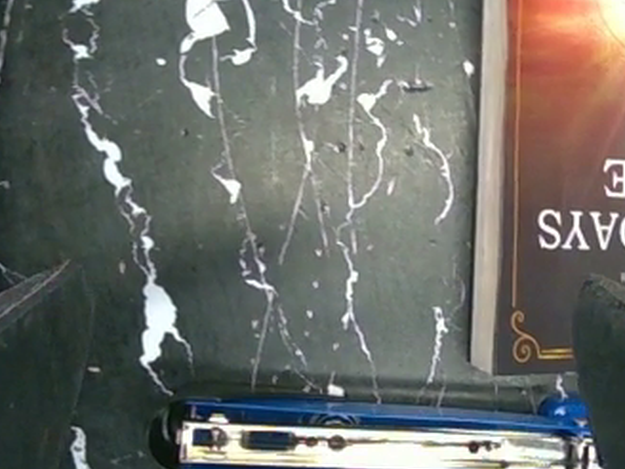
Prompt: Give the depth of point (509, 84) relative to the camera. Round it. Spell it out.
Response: twenty-eight centimetres

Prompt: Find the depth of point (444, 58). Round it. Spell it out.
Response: thirty centimetres

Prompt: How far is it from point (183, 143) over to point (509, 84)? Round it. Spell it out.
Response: twelve centimetres

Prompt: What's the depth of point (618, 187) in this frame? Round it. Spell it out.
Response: twenty-nine centimetres

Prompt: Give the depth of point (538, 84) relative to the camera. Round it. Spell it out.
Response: twenty-eight centimetres

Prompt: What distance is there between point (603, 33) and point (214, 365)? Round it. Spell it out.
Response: eighteen centimetres

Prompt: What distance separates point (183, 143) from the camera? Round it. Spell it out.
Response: twenty-nine centimetres

